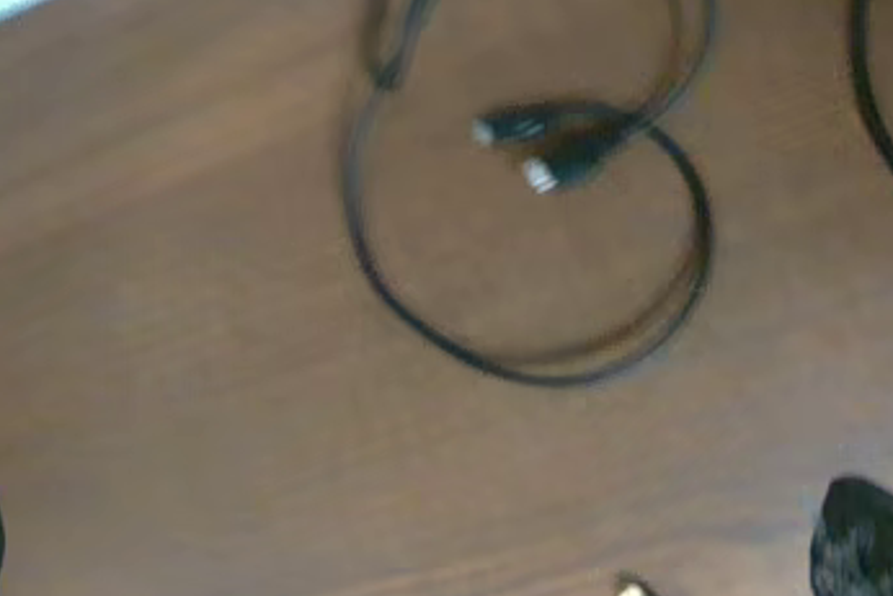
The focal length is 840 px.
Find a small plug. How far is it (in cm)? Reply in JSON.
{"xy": [514, 125], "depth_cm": 44.0}
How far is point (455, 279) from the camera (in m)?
0.436
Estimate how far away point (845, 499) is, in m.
0.090
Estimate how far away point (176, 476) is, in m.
0.455
